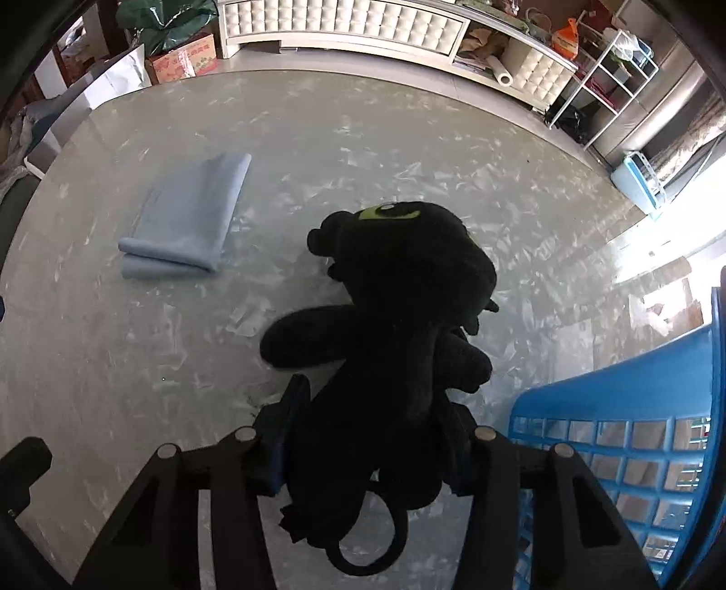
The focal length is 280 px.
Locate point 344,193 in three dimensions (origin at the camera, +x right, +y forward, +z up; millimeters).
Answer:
(-13, 162, 71)

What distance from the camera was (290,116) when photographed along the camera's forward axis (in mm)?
178

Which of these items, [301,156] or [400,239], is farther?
[301,156]

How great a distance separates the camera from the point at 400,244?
0.10 metres

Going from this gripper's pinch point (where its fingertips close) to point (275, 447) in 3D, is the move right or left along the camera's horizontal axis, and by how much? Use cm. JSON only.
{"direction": "left", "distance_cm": 2.8}

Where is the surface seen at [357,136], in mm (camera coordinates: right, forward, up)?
(-6, 179, 128)

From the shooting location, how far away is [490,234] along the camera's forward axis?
171mm

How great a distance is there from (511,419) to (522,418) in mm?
11

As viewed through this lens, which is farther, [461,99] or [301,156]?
[461,99]

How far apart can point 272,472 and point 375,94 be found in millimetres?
280

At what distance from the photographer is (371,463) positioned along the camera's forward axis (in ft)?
0.27

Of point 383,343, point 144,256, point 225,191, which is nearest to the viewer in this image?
point 383,343

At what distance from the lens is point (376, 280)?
0.344 ft

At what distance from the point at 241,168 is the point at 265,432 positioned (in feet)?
0.54

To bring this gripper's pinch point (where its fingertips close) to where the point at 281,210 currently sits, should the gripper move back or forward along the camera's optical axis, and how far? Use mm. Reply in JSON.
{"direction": "forward", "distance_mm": 24}

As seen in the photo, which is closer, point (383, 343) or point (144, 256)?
point (383, 343)

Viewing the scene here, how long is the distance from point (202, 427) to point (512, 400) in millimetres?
174

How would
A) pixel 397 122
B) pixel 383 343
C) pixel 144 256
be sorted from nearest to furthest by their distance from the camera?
pixel 383 343 < pixel 144 256 < pixel 397 122

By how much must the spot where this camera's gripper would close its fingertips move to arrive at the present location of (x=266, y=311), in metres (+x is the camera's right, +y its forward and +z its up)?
(-0.052, 0.007, 0.035)

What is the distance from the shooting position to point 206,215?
0.454 feet

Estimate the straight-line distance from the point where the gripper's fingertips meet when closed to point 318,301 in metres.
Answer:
0.05

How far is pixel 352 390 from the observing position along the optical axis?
0.09m

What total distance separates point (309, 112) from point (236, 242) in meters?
0.13

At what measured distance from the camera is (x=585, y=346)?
161 mm

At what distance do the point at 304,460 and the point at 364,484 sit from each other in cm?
2.2

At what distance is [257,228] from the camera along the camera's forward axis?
148mm

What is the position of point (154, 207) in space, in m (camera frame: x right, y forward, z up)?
(-0.138, 0.134, 0.066)
